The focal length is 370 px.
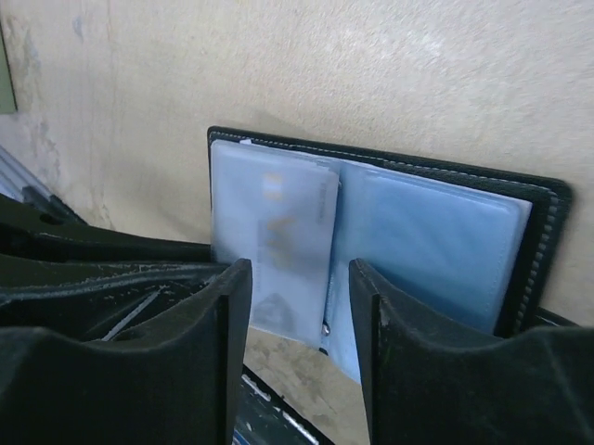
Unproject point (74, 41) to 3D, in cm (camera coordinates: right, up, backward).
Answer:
(-17.2, 14.0, -27.1)

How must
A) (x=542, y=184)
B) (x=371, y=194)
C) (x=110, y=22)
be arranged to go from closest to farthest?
1. (x=542, y=184)
2. (x=371, y=194)
3. (x=110, y=22)

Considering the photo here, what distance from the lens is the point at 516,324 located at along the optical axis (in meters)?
0.114

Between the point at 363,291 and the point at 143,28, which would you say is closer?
the point at 363,291

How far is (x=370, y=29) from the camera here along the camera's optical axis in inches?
4.90

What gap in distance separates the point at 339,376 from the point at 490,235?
0.114 m

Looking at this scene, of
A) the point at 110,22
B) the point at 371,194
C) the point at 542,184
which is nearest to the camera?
the point at 542,184

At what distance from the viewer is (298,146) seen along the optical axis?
153mm

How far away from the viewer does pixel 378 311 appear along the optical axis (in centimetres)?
9.5

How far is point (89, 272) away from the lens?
0.460 feet

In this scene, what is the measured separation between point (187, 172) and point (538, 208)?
18.5cm

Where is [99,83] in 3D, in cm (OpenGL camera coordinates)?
(-14.9, 10.5, -26.4)

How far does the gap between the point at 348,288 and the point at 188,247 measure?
77 mm

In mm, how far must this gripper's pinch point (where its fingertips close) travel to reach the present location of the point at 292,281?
19

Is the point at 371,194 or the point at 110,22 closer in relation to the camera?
the point at 371,194

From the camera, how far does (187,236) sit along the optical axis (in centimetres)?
24.4

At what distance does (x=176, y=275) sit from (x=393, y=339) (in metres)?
0.106

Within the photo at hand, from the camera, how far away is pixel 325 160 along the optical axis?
14.2 centimetres

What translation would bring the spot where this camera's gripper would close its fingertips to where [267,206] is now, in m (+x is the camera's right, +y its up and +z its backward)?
(-0.014, 0.025, -0.007)

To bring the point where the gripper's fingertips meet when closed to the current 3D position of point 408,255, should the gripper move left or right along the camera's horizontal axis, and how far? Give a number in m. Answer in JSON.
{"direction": "right", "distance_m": 0.038}

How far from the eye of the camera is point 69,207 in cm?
38.9

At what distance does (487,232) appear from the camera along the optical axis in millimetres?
108

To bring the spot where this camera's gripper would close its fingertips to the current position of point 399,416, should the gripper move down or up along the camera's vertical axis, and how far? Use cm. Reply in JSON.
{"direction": "down", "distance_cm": 2.4}

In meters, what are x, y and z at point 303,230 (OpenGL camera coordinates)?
(0.000, -0.001, -0.153)

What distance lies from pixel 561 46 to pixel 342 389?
0.166m

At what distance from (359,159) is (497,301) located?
67 mm

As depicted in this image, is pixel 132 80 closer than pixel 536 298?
No
